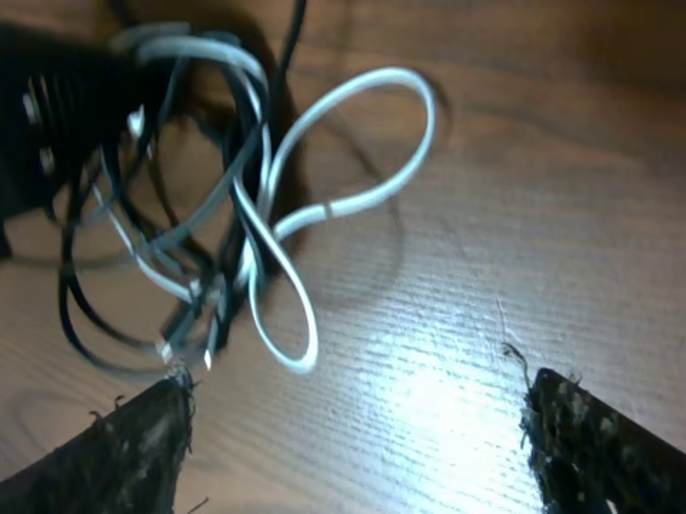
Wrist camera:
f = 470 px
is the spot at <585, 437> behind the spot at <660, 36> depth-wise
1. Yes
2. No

2. No

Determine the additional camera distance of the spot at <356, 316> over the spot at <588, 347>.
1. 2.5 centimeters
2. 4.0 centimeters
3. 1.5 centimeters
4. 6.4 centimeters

2. 4.0 centimeters

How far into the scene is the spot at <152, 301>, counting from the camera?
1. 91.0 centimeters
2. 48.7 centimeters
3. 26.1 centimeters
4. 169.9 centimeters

3. 26.1 centimeters

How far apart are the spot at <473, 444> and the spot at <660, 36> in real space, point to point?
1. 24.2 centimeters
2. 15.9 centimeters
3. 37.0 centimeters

2. 15.9 centimeters

